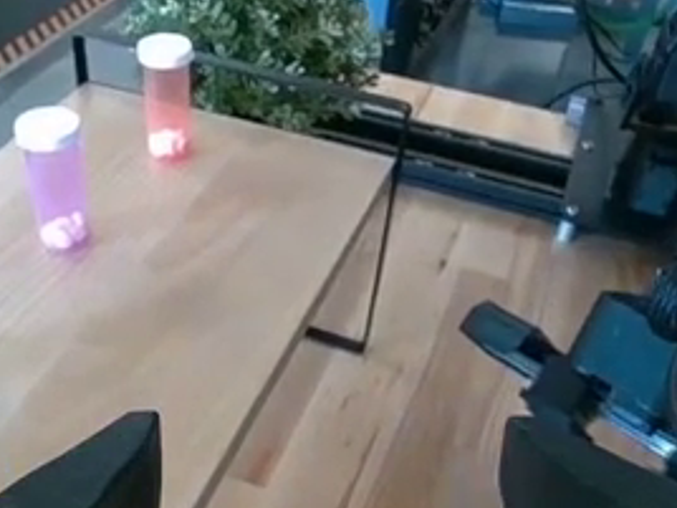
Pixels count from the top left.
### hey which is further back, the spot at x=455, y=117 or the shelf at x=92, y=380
spot at x=455, y=117

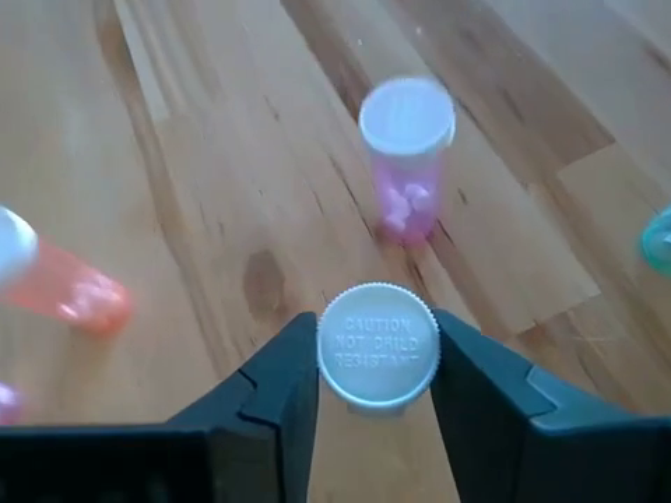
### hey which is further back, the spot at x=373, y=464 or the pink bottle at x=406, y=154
spot at x=373, y=464

